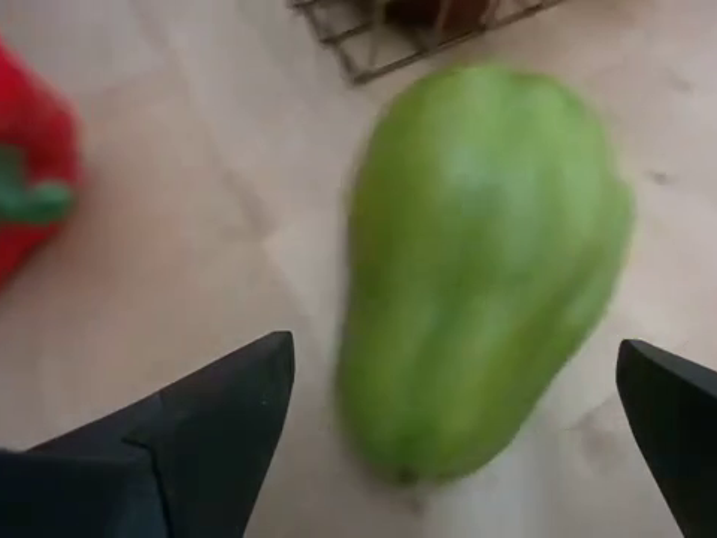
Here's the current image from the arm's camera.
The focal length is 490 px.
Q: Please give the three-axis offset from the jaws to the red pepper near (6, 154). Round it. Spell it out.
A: Left eleven centimetres, up four centimetres and forward three centimetres.
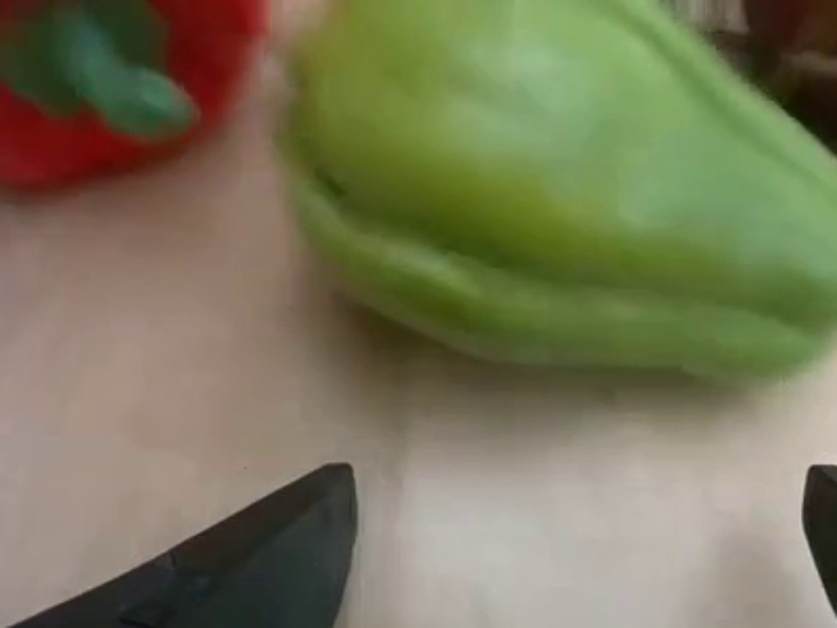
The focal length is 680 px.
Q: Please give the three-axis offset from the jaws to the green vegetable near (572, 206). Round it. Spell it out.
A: Left zero centimetres, up five centimetres and back zero centimetres.
